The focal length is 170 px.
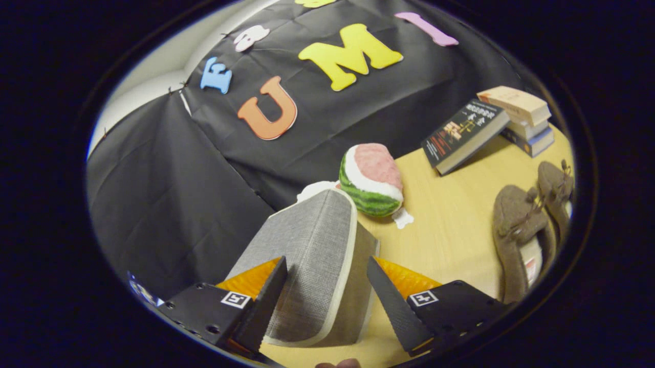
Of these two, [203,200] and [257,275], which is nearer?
[257,275]

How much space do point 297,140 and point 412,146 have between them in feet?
1.710

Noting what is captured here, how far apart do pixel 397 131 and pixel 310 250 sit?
627mm

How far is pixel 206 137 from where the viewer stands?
799 mm

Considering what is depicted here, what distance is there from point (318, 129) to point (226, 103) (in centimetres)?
63.5

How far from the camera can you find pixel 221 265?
68.2 centimetres

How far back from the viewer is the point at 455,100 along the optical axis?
17.06 inches

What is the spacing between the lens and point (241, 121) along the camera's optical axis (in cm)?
75.5

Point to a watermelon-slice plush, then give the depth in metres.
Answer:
[372, 179], 0.335 metres

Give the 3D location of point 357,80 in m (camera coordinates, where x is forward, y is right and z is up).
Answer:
(0.523, 0.103, 0.489)

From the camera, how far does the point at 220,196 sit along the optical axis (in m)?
0.808

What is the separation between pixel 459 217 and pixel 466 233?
4.5cm

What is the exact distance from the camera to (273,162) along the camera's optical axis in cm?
84.0

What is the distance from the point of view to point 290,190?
0.923 meters

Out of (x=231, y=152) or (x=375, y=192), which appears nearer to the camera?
(x=375, y=192)

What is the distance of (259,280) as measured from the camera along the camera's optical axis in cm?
9.0

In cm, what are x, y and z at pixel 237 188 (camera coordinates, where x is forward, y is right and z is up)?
(88.7, -57.9, -1.2)

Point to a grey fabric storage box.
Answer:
[366, 286]

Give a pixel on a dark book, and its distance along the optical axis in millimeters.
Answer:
(463,136), 288 millimeters

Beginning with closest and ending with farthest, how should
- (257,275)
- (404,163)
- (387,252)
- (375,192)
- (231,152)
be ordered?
(257,275), (387,252), (375,192), (404,163), (231,152)
